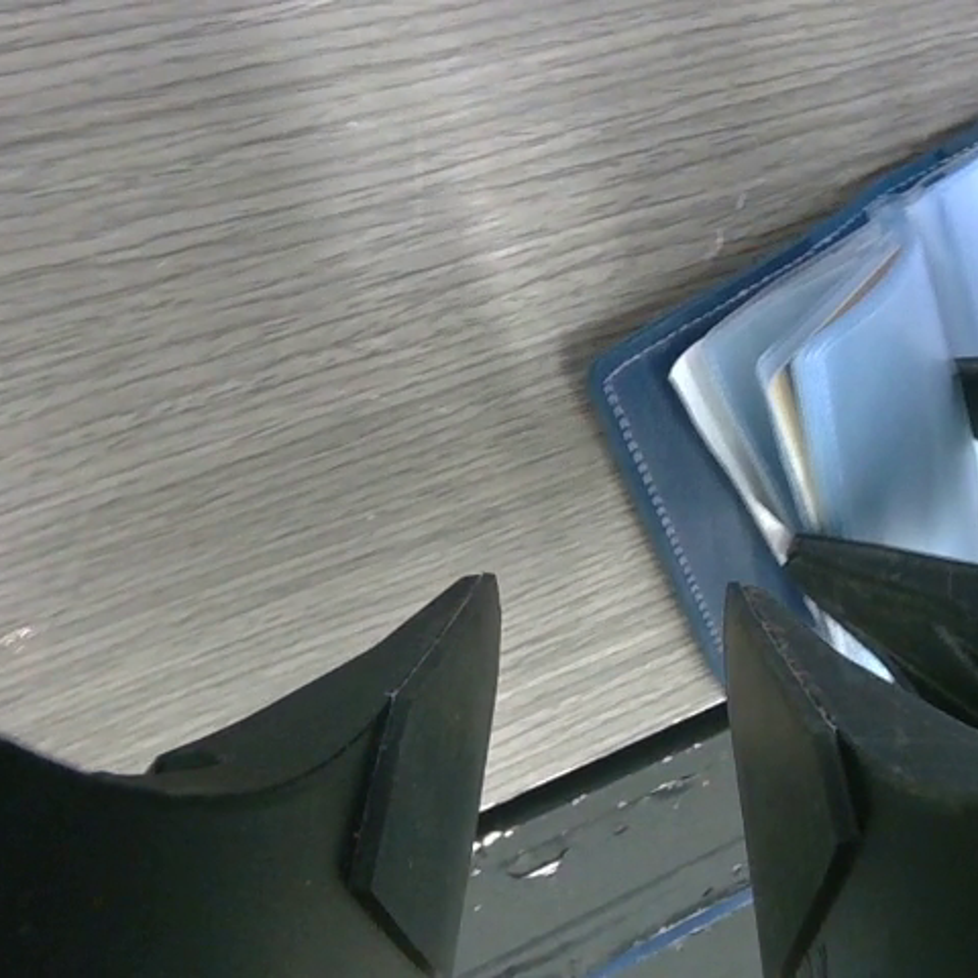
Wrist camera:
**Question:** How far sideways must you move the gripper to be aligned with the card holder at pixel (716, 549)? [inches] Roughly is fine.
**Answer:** Something like 1 inch right.

